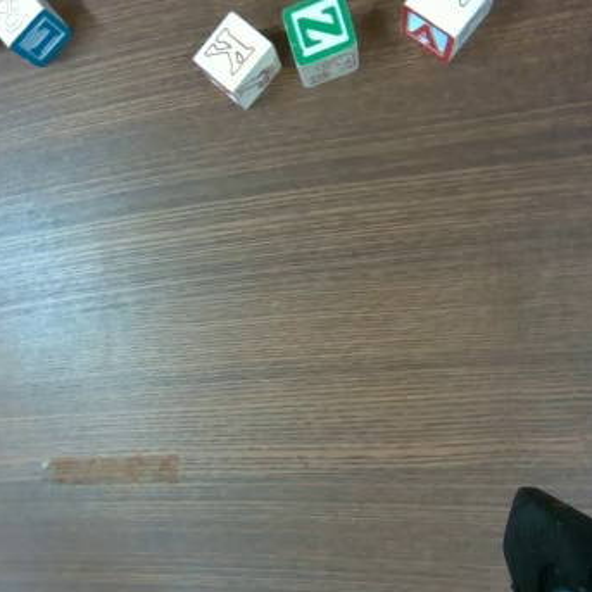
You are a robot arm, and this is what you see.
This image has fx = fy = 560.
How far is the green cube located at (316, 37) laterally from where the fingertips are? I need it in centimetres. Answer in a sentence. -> The TCP must translate sideways to align with the green cube located at (316, 37), by 3.7 cm right.
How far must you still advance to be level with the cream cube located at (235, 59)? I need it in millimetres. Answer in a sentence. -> The remaining forward travel before the fingers are even with the cream cube located at (235, 59) is 229 mm.
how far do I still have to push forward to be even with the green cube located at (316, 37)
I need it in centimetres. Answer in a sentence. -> Along where the gripper points, the separation between its tips and the green cube located at (316, 37) is 22.2 cm.
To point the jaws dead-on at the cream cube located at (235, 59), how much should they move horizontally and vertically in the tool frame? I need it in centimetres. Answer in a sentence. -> The sideways and vertical offset from the gripper's axis to the cream cube located at (235, 59) is 0.2 cm left and 6.9 cm up.
